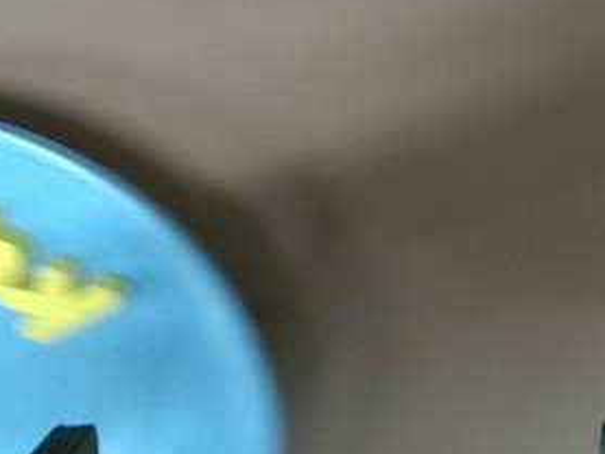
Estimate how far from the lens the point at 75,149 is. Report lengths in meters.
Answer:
~0.25 meters
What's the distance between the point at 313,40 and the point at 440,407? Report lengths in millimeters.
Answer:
~127 millimeters
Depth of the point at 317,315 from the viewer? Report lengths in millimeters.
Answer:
~267 millimeters
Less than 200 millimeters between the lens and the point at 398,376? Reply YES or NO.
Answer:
NO
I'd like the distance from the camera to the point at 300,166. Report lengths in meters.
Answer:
~0.24 meters
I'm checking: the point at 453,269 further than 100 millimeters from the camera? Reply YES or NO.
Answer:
YES
